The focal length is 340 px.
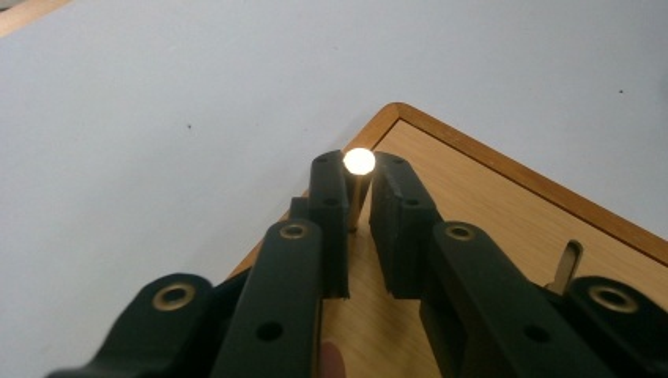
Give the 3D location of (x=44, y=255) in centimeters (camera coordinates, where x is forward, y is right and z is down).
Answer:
(12.9, -11.0, 2.5)

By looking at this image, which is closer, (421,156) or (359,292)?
(359,292)

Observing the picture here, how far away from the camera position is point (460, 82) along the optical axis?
187mm

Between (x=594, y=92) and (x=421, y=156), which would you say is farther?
(x=594, y=92)

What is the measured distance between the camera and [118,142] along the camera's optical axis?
0.519 ft

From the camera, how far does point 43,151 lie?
154mm

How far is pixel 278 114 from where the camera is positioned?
0.561 ft

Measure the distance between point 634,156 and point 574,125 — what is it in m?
0.030

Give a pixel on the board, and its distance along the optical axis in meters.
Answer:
(489,213), 0.121 meters

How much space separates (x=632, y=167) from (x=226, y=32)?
0.227 m

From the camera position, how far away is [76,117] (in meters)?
0.165

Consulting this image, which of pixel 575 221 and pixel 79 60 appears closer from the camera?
pixel 575 221

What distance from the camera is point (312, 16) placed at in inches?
8.35

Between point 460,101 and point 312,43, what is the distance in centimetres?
9.1

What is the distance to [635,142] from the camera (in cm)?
17.1

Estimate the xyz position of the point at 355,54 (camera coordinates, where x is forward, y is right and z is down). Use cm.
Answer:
(19.6, 1.2, -7.7)

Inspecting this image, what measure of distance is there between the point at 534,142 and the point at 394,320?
12.5 centimetres

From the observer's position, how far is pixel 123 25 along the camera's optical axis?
0.201 metres
